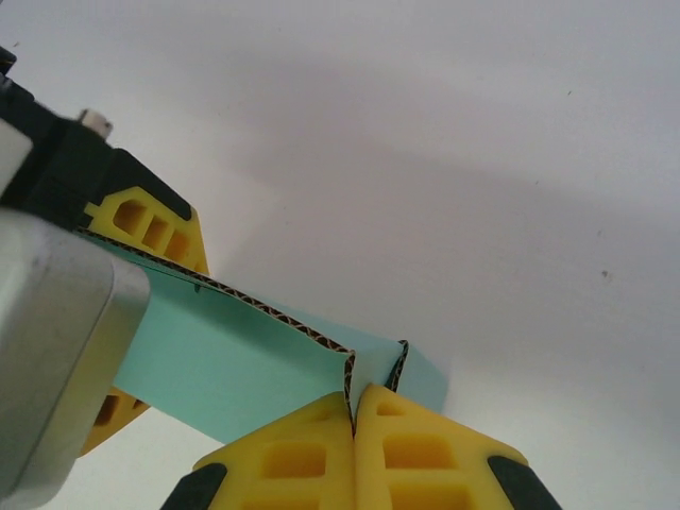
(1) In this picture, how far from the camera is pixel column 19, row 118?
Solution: 3 in.
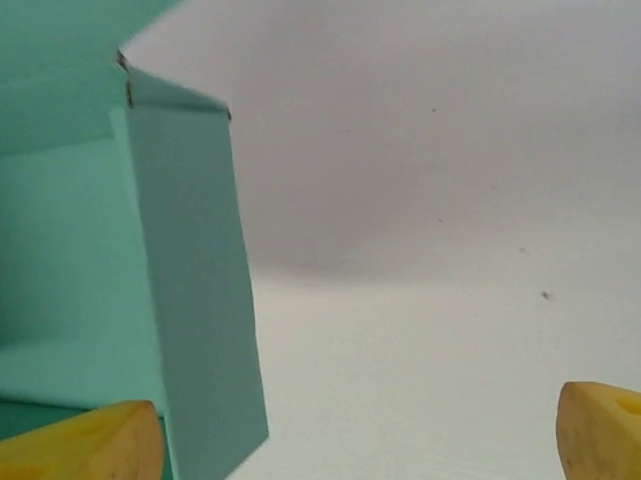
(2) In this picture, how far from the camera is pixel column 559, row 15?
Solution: 9 in.
